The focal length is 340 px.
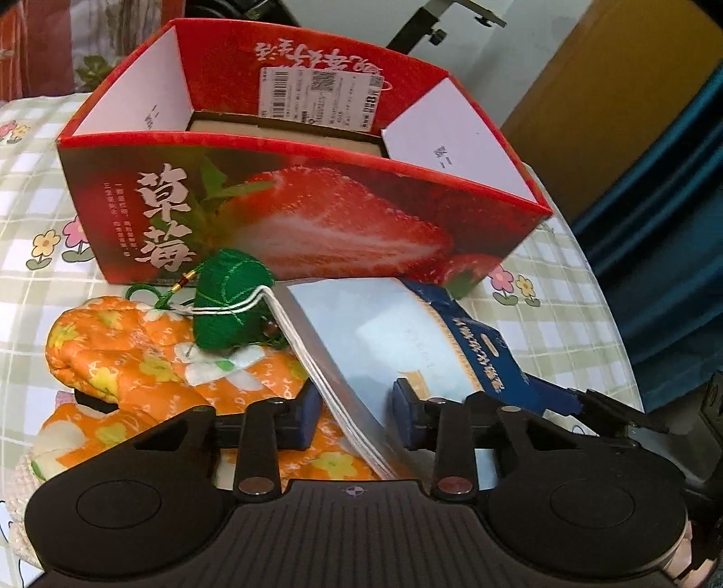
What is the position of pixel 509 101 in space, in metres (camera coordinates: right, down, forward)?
(0.382, -0.515, 0.668)

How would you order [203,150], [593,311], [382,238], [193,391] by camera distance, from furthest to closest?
[593,311] → [382,238] → [193,391] → [203,150]

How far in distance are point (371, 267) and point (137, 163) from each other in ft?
0.488

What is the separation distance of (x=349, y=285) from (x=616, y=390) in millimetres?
355

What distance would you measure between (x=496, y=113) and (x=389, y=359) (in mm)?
844

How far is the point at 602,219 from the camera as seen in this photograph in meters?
0.661

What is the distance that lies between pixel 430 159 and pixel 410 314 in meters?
0.184

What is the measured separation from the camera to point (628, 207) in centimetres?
60.4

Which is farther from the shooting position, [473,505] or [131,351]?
[131,351]

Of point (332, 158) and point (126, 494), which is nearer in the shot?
point (126, 494)

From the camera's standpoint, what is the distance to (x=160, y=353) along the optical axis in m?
0.148

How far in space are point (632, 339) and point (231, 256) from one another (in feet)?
2.548

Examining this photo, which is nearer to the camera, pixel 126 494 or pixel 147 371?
pixel 126 494

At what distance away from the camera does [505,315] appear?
30.0 cm

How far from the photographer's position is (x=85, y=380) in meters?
0.113

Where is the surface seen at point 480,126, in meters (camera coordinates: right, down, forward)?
(0.114, -0.165, 0.264)

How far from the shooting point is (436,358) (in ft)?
0.598

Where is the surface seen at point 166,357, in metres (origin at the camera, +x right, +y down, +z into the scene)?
(-0.095, 0.025, 0.149)

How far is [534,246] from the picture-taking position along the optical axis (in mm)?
385

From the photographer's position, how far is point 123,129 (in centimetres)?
15.0

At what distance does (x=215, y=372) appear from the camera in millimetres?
156

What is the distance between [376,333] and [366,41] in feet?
3.854

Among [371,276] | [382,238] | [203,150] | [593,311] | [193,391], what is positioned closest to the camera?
[203,150]
